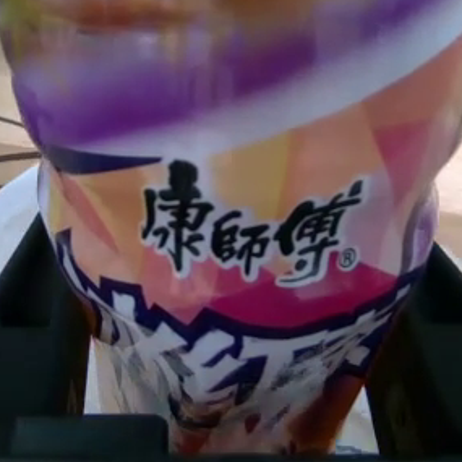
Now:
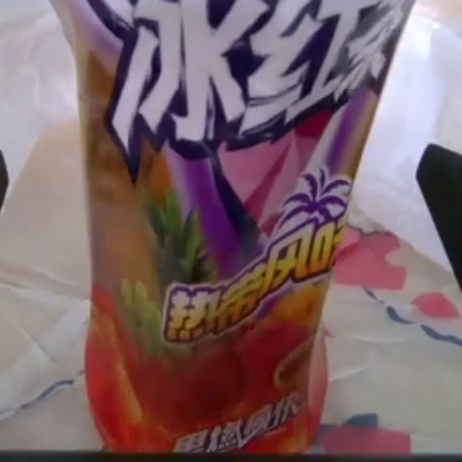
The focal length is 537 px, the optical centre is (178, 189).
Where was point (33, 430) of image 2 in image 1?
out of view
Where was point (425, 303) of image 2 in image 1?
hidden
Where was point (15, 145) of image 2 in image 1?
hidden
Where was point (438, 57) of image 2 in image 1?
hidden
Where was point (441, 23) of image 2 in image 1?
hidden
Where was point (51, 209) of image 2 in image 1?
hidden
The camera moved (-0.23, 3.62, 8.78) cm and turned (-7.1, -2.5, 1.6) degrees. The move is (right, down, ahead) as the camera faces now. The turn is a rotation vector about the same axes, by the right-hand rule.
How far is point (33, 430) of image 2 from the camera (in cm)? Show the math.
In image 1: out of view, so can't triangulate
Depth ~ 15.1 cm
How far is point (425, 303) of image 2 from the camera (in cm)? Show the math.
In image 1: hidden, so can't triangulate
Depth ~ 19.2 cm
